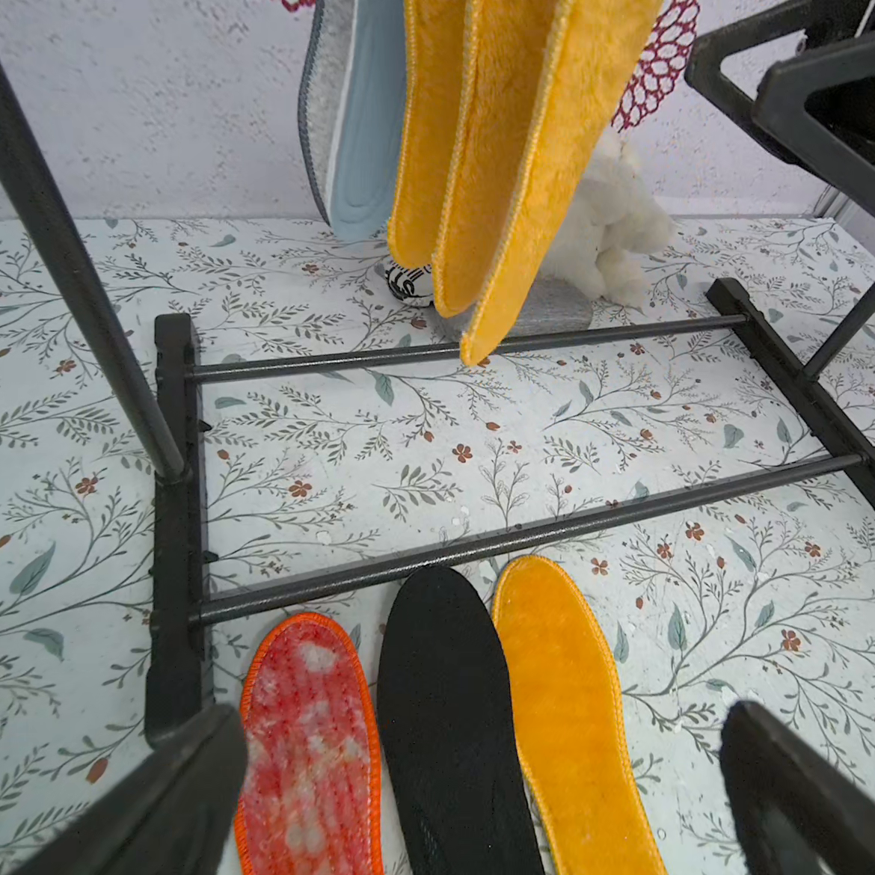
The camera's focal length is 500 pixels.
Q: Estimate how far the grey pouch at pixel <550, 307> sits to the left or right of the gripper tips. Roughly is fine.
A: 5 centimetres right.
